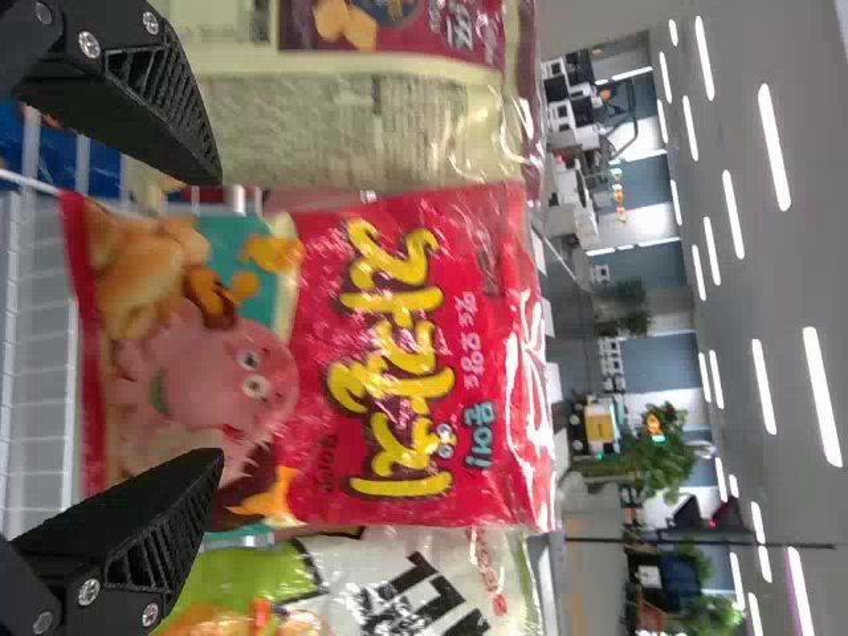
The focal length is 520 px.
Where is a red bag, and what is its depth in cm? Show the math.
Location: (366, 387)
Edge pixels: (85, 368), (544, 355)
Size in pixels = sqrt((544 - 85)**2 + (368 - 355)**2) = 459 px
True size ~ 21.1 cm
Distance = focal length * true size / size in pixels = 520 * 21.1 / 459 = 23.9 cm
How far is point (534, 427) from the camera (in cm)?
25.1
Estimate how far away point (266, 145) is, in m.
0.269
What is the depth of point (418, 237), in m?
0.243
